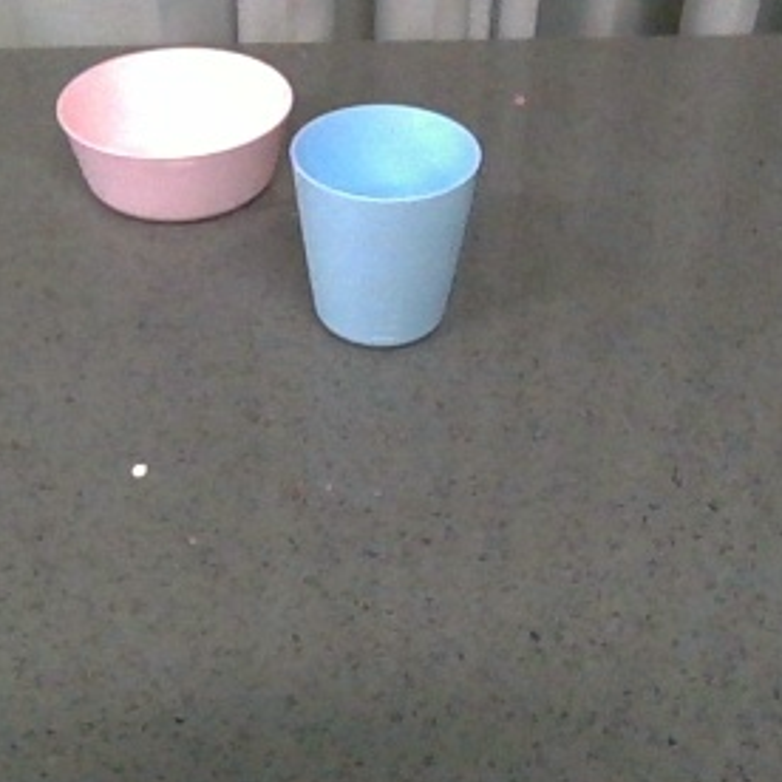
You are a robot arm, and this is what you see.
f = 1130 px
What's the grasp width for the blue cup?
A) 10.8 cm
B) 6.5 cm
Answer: B)
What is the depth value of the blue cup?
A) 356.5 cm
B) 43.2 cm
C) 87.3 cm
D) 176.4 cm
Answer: B)
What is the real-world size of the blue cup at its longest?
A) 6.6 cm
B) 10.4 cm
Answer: B)
